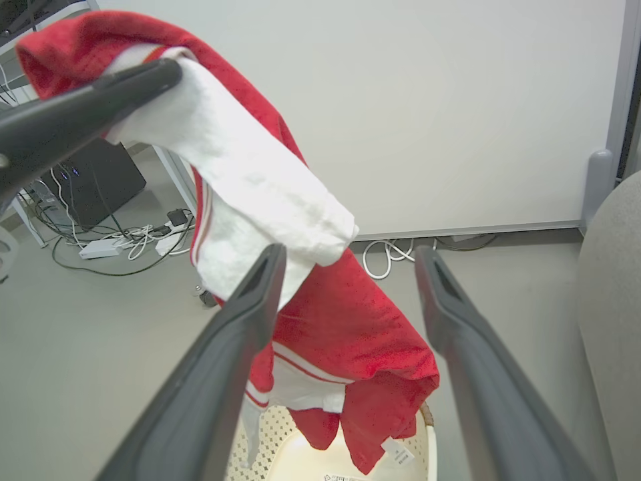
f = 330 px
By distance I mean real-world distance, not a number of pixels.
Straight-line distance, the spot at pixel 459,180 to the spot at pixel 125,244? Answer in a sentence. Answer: In the real scene, the spot at pixel 459,180 and the spot at pixel 125,244 are separated by 1.34 meters, point to point.
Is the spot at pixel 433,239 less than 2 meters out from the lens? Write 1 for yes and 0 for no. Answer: 1
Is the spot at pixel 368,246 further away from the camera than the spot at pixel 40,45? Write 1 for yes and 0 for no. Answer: 1
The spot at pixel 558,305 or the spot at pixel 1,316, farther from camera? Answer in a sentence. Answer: Seen from the camera, of the spot at pixel 558,305 and the spot at pixel 1,316 the further one is the spot at pixel 1,316.
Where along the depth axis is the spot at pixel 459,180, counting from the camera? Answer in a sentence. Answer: The depth at the spot at pixel 459,180 is 0.69 meters.
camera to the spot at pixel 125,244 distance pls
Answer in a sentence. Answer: The spot at pixel 125,244 appears at a camera distance of 1.42 meters.
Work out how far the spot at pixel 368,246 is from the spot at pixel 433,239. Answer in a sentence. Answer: The distance from the spot at pixel 368,246 to the spot at pixel 433,239 is 0.18 meters.
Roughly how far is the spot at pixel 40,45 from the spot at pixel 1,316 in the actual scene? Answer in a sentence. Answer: Measured in 3D, the distance from the spot at pixel 40,45 to the spot at pixel 1,316 is 1.67 meters.
